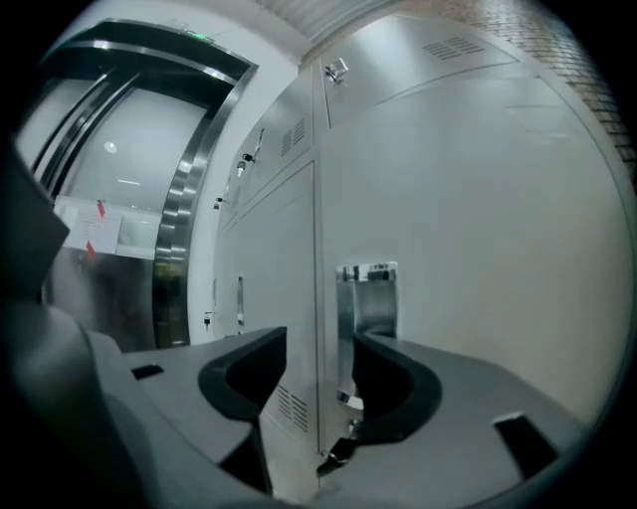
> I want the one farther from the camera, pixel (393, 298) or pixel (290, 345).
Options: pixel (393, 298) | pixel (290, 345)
pixel (290, 345)
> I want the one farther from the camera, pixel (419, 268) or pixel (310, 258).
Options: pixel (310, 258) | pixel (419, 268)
pixel (310, 258)
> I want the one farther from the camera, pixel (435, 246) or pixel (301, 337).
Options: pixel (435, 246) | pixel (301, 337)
pixel (301, 337)
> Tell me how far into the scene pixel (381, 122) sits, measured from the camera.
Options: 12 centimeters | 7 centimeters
12 centimeters
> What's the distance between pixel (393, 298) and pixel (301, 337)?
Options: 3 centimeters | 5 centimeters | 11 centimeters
11 centimeters
